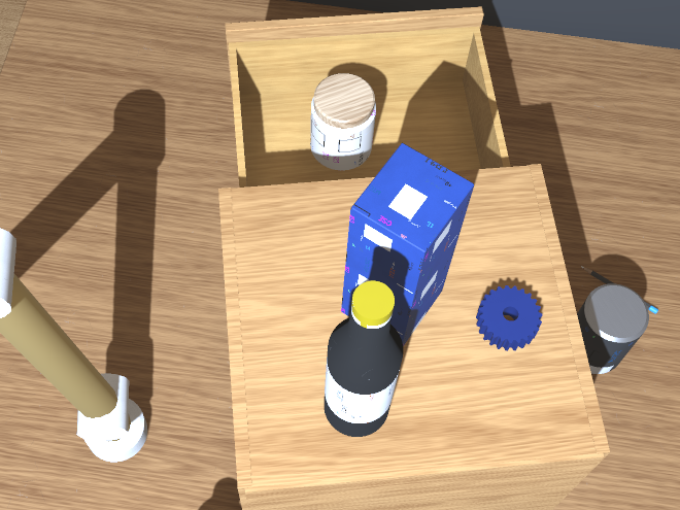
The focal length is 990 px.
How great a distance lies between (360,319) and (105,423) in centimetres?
44.9

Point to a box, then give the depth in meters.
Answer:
(406, 234), 0.758 meters

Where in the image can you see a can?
(611, 325)

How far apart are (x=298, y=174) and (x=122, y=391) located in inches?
12.62

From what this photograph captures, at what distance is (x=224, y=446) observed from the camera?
1.155 meters

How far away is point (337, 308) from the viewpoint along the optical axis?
3.104 ft

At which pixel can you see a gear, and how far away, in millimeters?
[505, 328], 922 millimeters

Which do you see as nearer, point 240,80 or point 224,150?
point 240,80

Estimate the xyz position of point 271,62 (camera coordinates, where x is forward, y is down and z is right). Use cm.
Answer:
(116.1, -22.7, -8.1)

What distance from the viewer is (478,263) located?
38.35 inches

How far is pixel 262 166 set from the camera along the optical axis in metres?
1.164

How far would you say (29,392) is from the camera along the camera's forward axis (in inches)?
46.31

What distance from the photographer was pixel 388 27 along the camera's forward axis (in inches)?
44.92

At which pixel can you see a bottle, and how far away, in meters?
(363, 363), 0.749 meters

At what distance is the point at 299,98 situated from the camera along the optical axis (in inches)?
47.70

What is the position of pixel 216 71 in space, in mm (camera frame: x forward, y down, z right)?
(1404, -262, -176)

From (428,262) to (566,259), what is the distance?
54.5 cm

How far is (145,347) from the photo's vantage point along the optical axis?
1208 millimetres

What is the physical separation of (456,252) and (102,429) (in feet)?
1.376

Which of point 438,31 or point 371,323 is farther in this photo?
point 438,31
